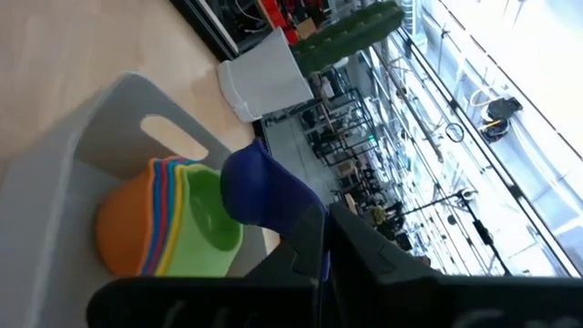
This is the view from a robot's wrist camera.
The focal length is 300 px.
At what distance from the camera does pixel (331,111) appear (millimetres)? Depth: 4118 mm.
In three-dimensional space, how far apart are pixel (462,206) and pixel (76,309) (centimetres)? I get 424.3 cm.
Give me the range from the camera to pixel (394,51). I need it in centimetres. Maybe 437.8 cm.
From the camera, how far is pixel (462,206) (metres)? Around 3.721 m.
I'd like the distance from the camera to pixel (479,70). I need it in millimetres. Around 3631 mm.
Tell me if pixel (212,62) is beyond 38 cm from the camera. Yes.
